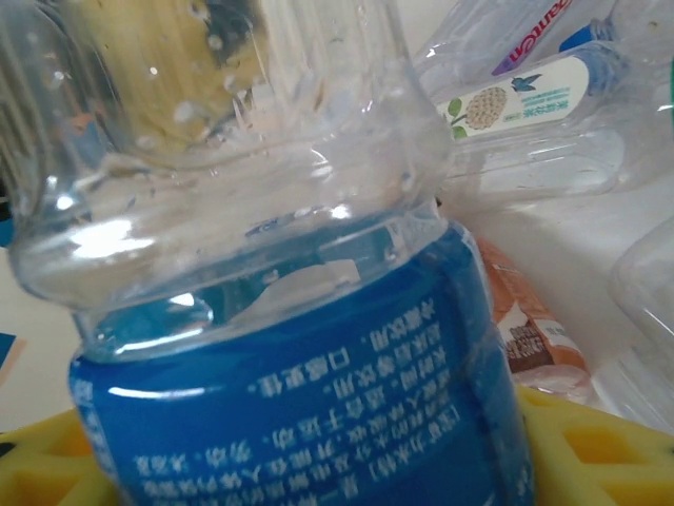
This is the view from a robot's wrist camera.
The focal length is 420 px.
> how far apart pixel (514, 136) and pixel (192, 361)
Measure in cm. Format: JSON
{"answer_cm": 18.1}
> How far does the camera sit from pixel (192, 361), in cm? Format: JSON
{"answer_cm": 5.3}
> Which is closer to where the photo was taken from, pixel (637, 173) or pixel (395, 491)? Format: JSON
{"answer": "pixel (395, 491)"}
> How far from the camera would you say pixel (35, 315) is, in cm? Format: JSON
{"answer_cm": 61.2}
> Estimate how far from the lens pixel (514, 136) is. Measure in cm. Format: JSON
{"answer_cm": 18.8}
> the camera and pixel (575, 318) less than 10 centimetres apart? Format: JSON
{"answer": false}
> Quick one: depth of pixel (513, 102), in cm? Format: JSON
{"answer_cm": 19.0}
